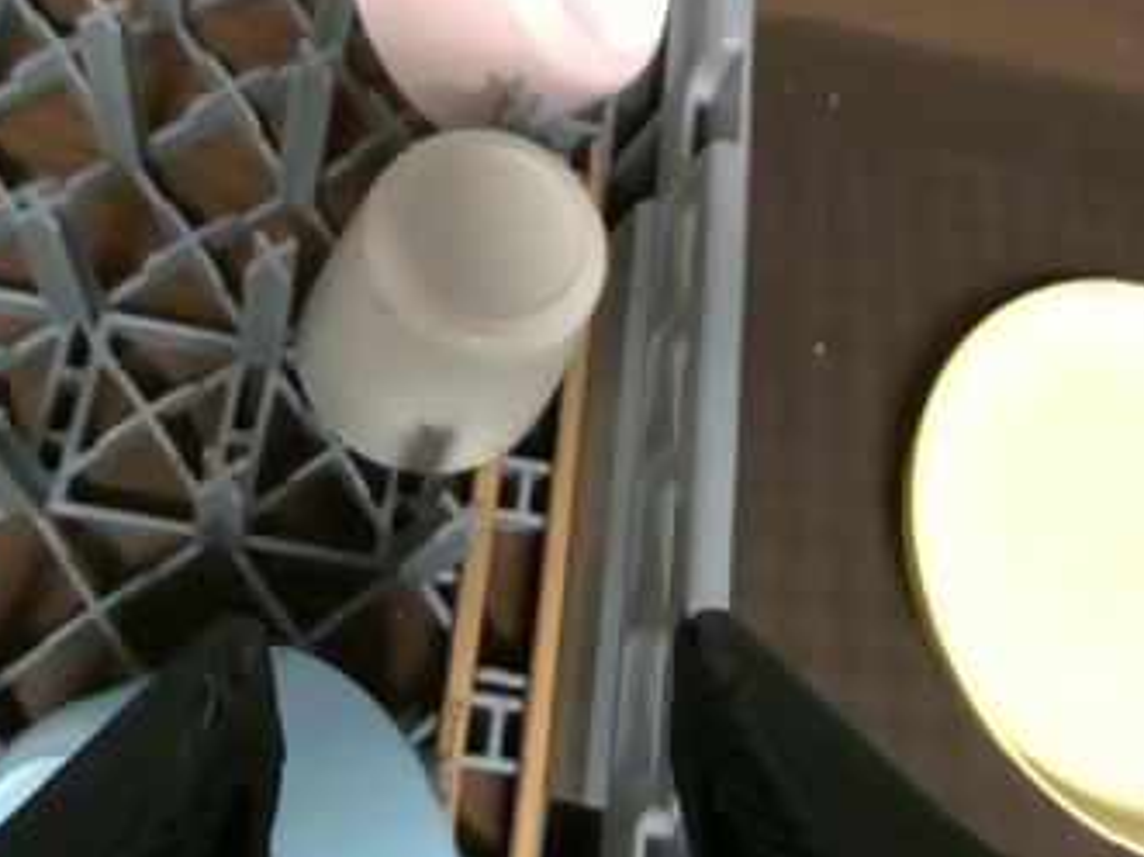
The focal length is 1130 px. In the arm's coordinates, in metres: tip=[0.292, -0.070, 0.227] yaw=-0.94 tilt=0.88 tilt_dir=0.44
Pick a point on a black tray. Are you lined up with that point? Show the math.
Black tray: pixel (962, 181)
Spot straight below the gripper: (263, 719)
Gap right in the picture ≈ 0.246 m
Gap up in the picture ≈ 0.191 m
Picture right, in the arm's axes = (cos(yaw), sin(yaw)) = (cos(-0.94), sin(-0.94)) = (0.590, -0.808)
Picture up, in the arm's axes = (-sin(yaw), cos(yaw)) = (0.808, 0.590)
Move = gap right × picture right + gap up × picture up = 0.246 × (0.590, -0.808) + 0.191 × (0.808, 0.590) = (0.299, -0.086) m
New position = tip + move = (0.292, -0.070) + (0.299, -0.086) = (0.591, -0.156) m
Distance to move = √(0.299² + (-0.086)²) = 0.311 m
Lined up (within 0.02 m)? 0.311 ≥ 0.02, so no
